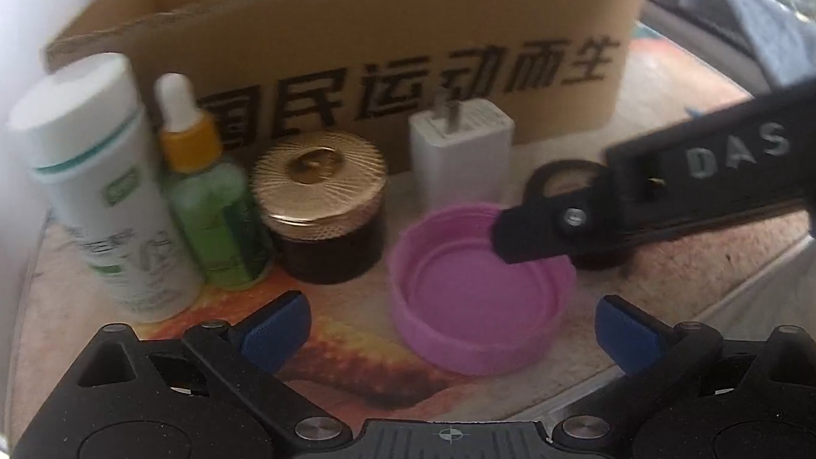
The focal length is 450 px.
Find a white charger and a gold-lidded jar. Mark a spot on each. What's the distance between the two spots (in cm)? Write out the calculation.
White charger: at (461, 156), depth ~ 19.5 cm
Gold-lidded jar: at (325, 193), depth ~ 16.6 cm
Offset in the image plane ~ 5.4 cm
Depth offset = 19.5 - 16.6 = 2.9 cm
Distance = sqrt(offset in the image plane**2 + depth offset**2) = sqrt(5.4**2 + 2.9**2) = 6.1 cm
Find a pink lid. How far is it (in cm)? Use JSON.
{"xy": [482, 283], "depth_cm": 18.2}
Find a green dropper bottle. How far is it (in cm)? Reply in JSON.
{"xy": [211, 205], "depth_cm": 14.9}
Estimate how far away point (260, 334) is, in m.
0.099
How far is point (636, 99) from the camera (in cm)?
32.4
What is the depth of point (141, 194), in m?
0.133
